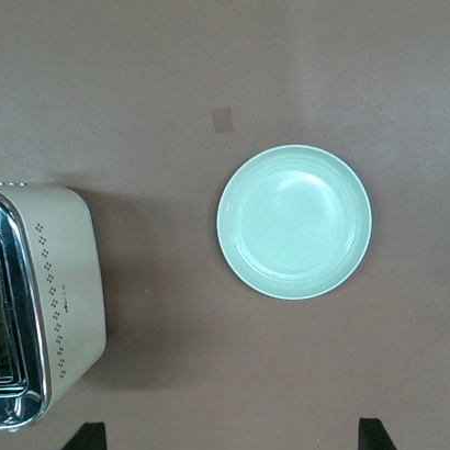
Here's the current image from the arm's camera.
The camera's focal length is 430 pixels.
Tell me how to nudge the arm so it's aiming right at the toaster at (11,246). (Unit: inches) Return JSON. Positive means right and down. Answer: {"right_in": -8.8, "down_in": -2.4}
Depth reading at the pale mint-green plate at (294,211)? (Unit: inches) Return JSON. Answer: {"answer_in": 22.1}
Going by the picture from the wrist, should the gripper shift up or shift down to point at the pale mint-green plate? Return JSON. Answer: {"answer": "up"}
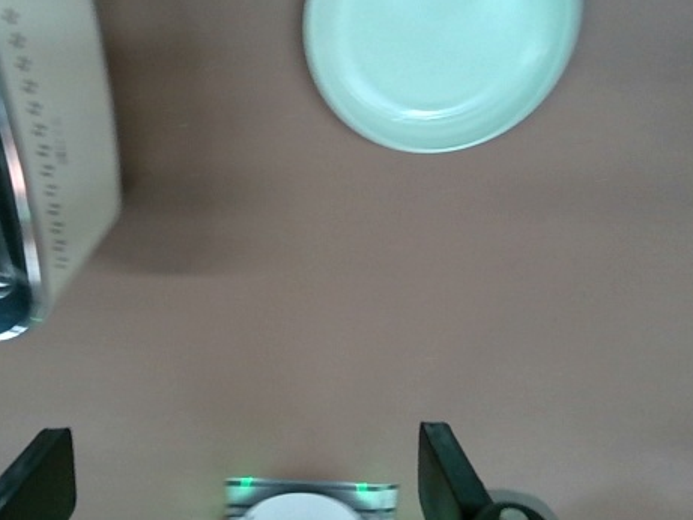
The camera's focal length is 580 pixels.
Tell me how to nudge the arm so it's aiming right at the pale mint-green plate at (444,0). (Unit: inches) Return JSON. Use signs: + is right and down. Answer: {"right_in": 5.1, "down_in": -8.0}
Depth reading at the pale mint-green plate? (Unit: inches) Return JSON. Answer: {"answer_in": 17.5}
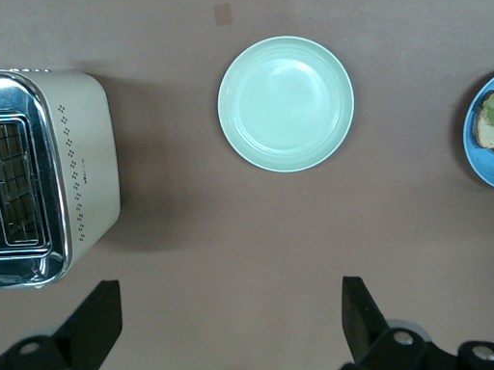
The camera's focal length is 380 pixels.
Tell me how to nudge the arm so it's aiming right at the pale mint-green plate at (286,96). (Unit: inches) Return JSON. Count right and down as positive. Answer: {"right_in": 2.0, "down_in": -3.9}
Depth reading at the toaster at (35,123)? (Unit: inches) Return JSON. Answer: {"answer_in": 15.5}
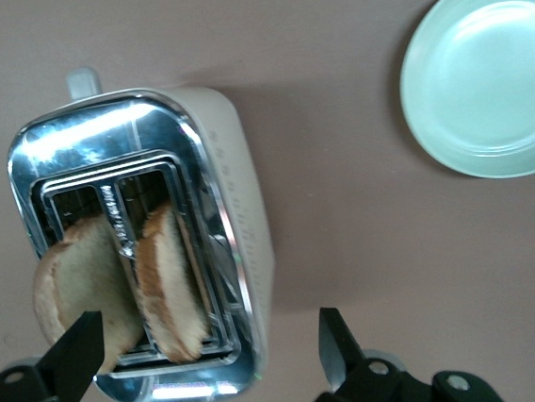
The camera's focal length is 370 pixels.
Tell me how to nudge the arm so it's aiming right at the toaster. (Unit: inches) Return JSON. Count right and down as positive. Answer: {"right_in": -2.8, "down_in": -2.8}
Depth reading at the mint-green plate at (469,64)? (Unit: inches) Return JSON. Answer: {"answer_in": 14.0}
